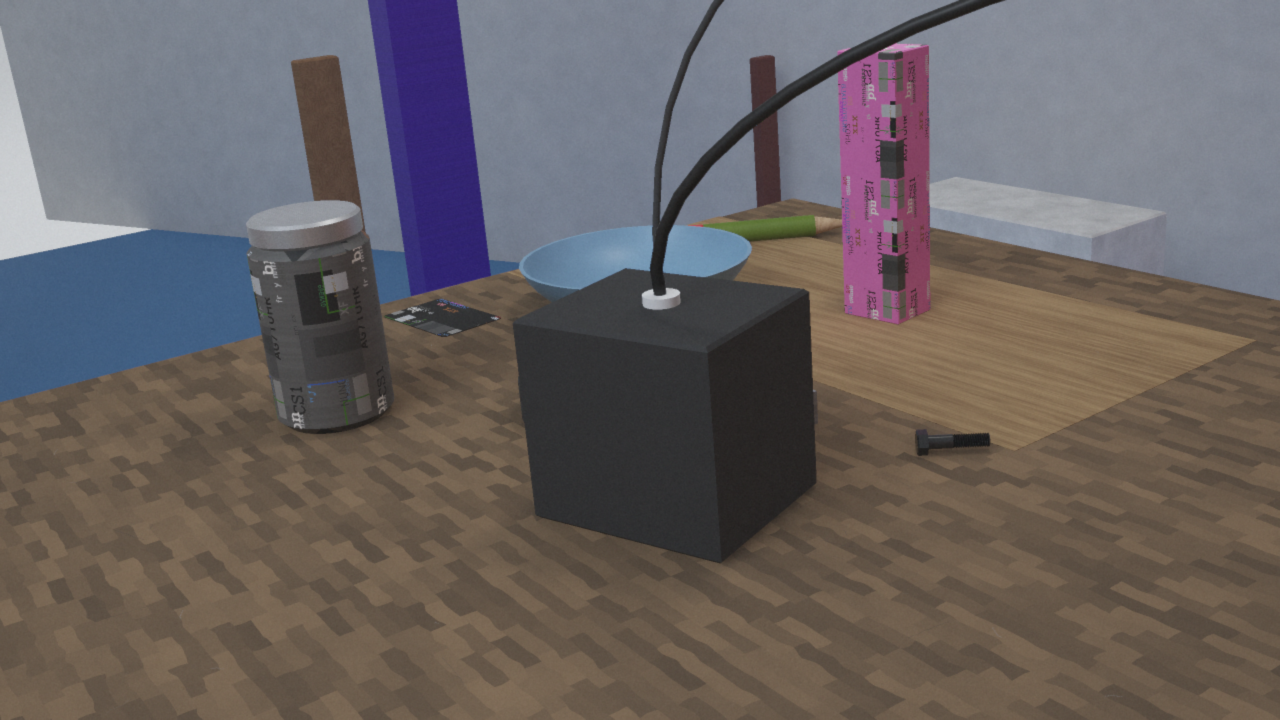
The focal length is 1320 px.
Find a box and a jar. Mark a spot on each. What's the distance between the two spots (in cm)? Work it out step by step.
Box: pixel (886, 183), depth ≈ 89.2 cm
Jar: pixel (320, 316), depth ≈ 78.6 cm
Gap across the image ≈ 36.9 cm
Depth gap = 89.2 − 78.6 = 10.6 cm
Straight-line distance = √(gap across the image² + depth gap²) = √(36.9² + 10.6²) = 38.4 cm
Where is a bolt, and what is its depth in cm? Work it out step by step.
Pixel: (948, 441)
Edges: (915, 442), (989, 442)
Apparent size = 989 − 915 = 74 px
Physical size ≈ 4.0 cm
Distance = focal length × physical size ÷ apparent size = 1320 × 4.0 ÷ 74 = 71.4 cm
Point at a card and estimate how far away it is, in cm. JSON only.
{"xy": [442, 317], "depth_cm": 102.1}
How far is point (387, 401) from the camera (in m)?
0.832
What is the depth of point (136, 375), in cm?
95.2
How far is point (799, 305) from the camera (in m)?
0.650
